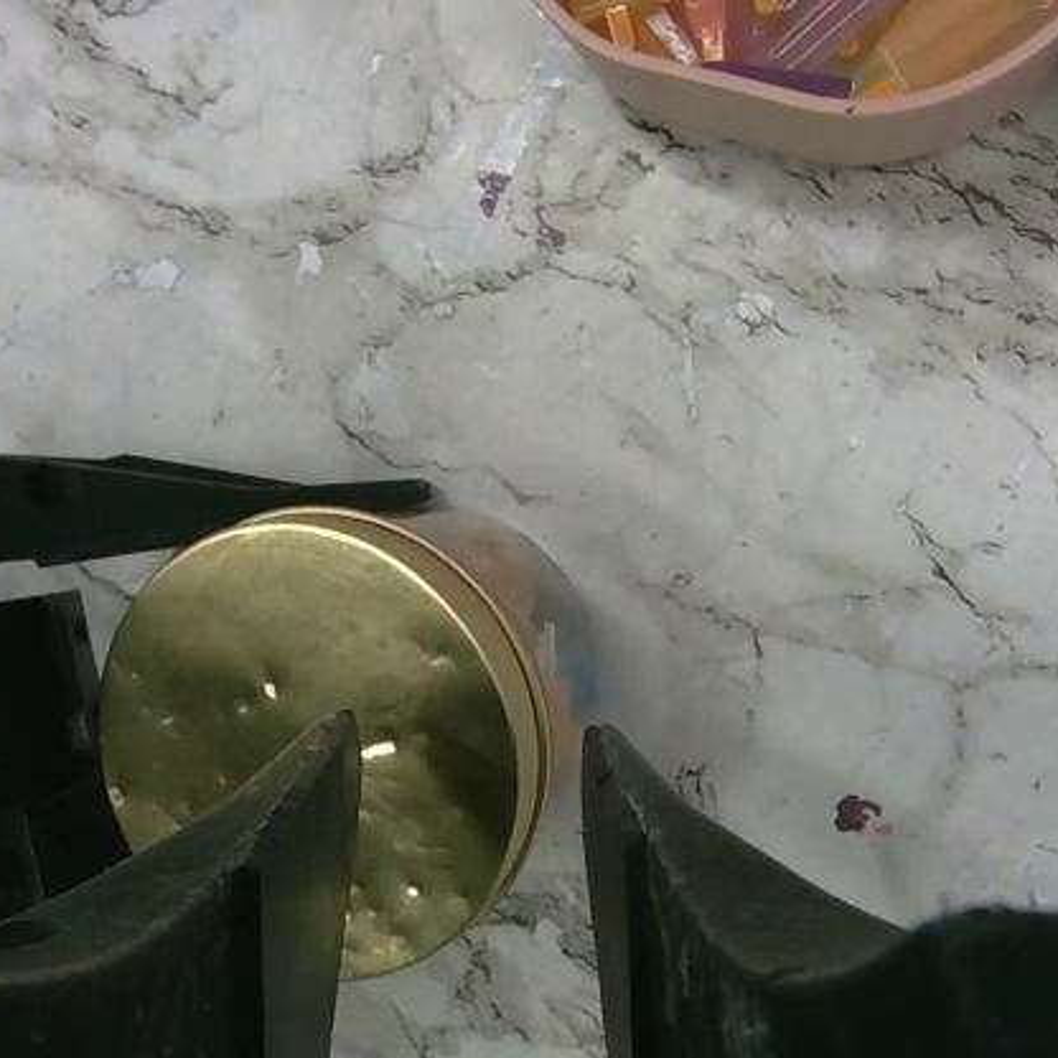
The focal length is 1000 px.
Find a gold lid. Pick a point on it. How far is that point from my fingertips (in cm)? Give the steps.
Where the fingertips would meet: pixel (467, 748), depth ≈ 14.9 cm
Gold lid: pixel (298, 616), depth ≈ 16.7 cm
Ahead = object depth - fingertip depth = 16.7 - 14.9 = 1.8 cm
Right of the fingertips ≈ -2.9 cm
Down from the fingertips ≈ -2.0 cm
Distance = √(ahead² + right² + down²) = √(1.8² + (-2.9)² + (-2.0)²) = 4.0 cm
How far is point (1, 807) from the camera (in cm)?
19.5
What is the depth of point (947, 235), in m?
0.19
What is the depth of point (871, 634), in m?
0.20
